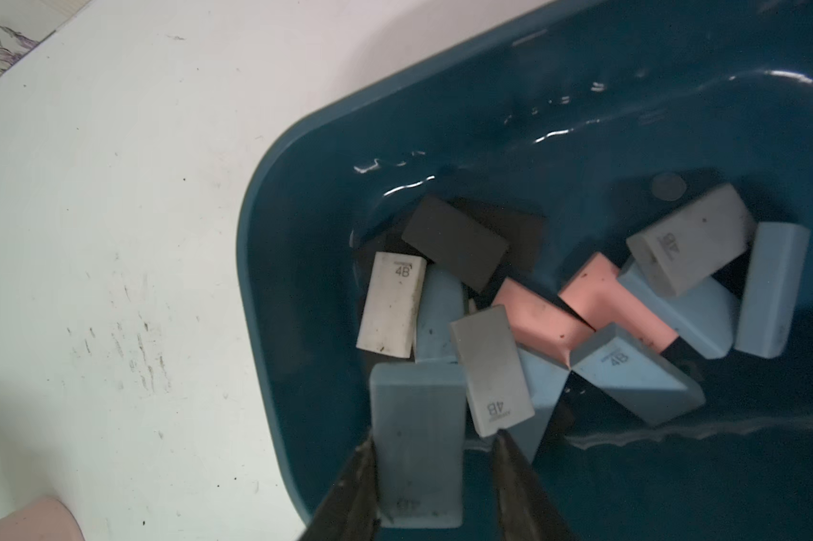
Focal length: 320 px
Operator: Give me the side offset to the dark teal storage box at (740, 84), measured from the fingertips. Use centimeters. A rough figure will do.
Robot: right: 12 cm
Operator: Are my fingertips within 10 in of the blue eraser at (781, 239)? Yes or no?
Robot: yes
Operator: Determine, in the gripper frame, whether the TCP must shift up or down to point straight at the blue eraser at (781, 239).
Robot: up
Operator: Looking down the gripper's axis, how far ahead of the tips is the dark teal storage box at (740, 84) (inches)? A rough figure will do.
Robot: about 3 in
